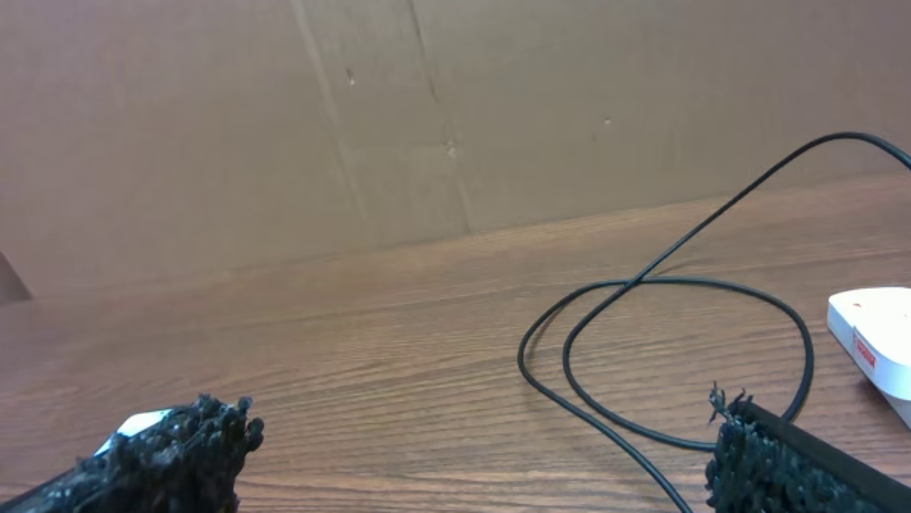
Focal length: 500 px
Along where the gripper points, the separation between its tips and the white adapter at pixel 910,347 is 147 millimetres.
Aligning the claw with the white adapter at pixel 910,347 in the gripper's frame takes 229 millimetres to the right and 89 millimetres down.
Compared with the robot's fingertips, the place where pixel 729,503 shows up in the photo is lower.
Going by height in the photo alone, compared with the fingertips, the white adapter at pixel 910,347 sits higher.
